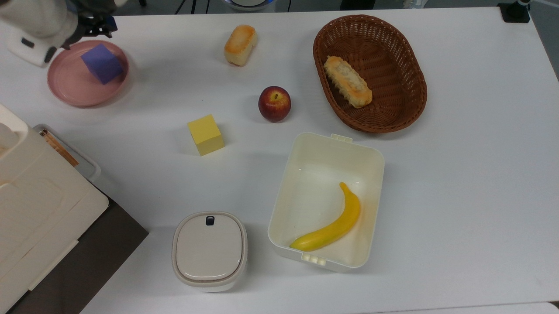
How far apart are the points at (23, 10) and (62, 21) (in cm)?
9.4
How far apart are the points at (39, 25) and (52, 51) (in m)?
0.087
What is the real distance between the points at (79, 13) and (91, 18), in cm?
4.2
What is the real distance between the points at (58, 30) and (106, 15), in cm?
15.1
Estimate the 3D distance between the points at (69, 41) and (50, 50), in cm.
6.4
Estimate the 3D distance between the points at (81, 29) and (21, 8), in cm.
18.8
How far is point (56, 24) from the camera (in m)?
0.621
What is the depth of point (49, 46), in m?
0.649
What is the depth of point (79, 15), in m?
0.702
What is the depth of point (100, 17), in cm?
74.7
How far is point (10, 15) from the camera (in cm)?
53.3
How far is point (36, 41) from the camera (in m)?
0.641
